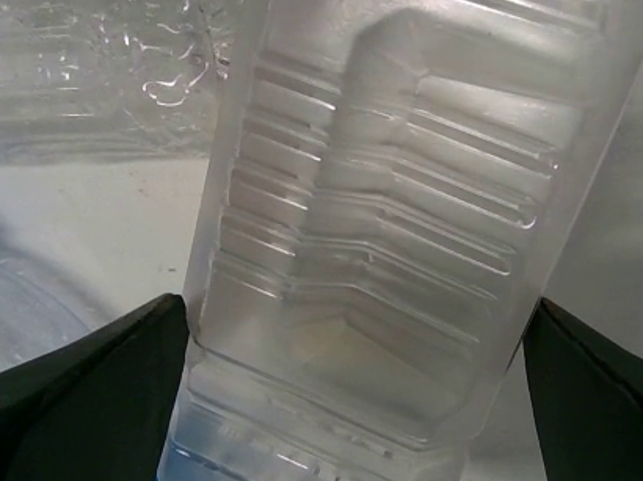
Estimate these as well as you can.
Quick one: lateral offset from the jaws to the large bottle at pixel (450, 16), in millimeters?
19 millimeters right
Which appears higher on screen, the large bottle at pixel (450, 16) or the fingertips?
The large bottle at pixel (450, 16)
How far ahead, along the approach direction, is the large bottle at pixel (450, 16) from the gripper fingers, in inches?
Around 1.1 inches
